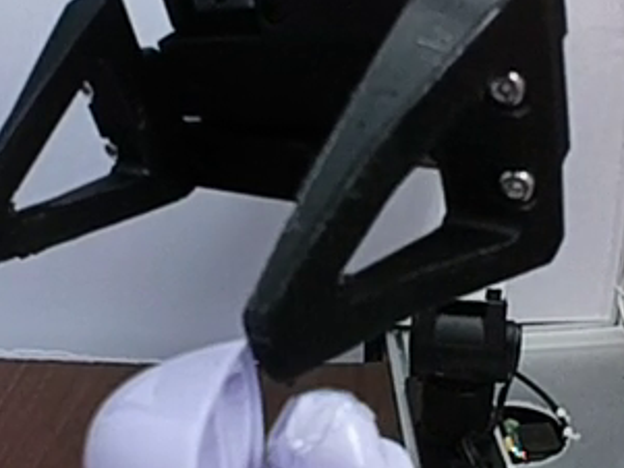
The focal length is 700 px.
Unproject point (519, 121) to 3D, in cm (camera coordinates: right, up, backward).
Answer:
(3.8, 2.1, -12.4)

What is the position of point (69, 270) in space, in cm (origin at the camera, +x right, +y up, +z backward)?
(-28.0, -4.3, -77.1)

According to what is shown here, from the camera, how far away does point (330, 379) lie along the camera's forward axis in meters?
0.71

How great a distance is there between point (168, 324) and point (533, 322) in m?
0.43

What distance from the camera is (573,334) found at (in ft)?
2.49

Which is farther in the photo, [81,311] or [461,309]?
[81,311]

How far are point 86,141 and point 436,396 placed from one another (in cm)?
45.0

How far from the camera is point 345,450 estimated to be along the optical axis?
83 mm

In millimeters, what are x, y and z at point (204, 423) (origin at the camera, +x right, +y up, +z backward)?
(-11, -19, -69)

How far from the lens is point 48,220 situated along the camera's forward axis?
16.7 cm

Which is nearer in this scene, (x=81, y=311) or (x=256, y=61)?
(x=256, y=61)

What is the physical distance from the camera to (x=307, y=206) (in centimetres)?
10.3

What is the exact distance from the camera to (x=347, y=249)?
4.06 inches

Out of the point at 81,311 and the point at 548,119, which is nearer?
the point at 548,119

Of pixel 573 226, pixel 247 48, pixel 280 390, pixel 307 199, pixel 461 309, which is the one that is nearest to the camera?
pixel 307 199

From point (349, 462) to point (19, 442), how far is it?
0.61m

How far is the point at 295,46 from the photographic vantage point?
163mm

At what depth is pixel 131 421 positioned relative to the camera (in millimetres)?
69

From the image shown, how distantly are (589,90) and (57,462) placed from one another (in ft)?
2.13

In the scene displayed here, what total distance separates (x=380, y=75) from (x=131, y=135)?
101mm

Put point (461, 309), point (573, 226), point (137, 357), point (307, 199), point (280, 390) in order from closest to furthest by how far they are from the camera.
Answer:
1. point (307, 199)
2. point (461, 309)
3. point (280, 390)
4. point (573, 226)
5. point (137, 357)

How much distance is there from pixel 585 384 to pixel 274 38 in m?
0.61

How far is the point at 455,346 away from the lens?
1.699ft
